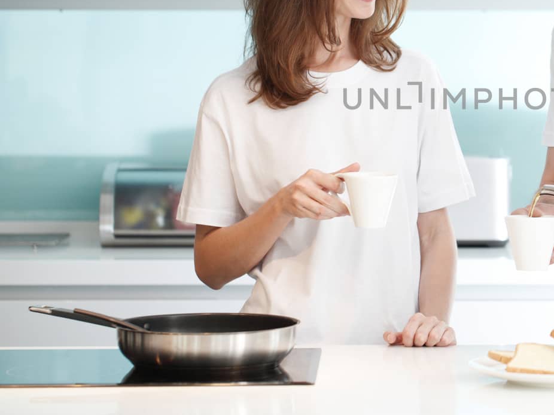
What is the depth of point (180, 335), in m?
3.33
